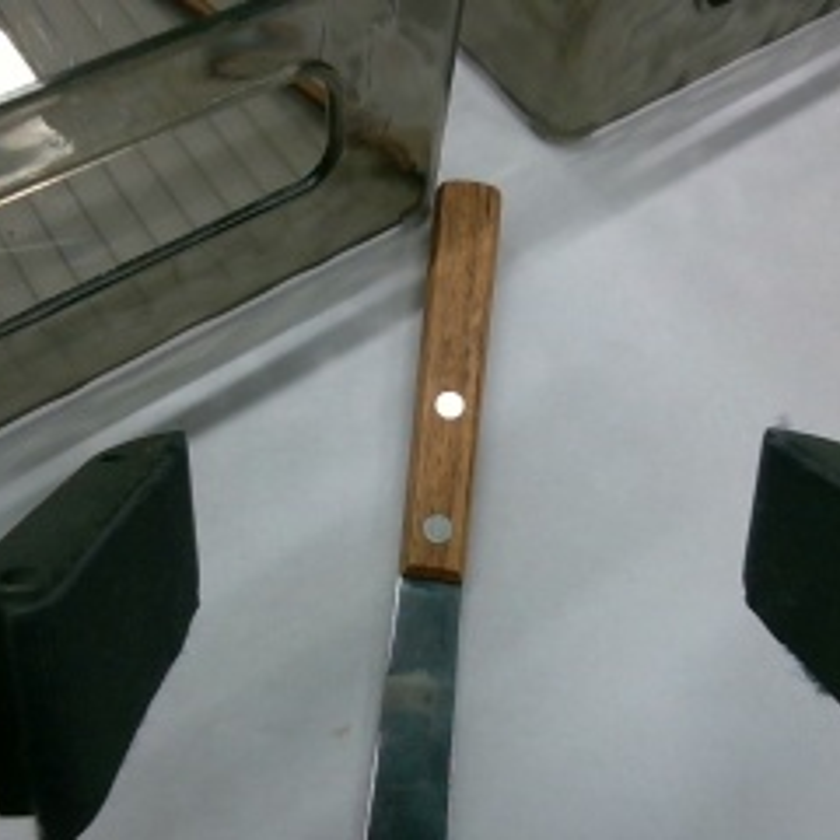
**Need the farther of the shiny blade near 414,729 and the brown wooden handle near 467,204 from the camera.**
brown wooden handle

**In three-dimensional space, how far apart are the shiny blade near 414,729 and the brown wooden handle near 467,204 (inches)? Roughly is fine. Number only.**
5

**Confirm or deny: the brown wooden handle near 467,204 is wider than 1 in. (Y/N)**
N

